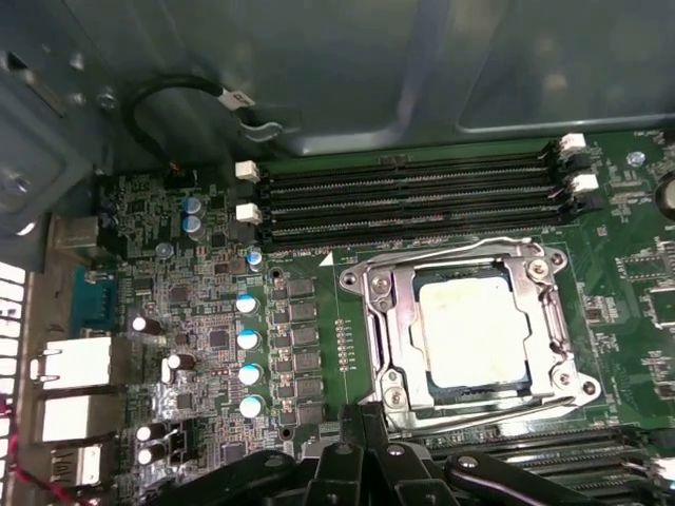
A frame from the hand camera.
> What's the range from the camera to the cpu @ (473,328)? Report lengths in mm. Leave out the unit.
173
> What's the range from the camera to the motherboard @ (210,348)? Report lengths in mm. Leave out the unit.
178
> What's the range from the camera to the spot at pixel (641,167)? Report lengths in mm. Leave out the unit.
204
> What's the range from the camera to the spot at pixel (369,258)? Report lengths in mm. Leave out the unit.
188
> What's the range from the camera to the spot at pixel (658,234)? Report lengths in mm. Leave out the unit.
194
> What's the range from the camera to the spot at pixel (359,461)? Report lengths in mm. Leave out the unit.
97
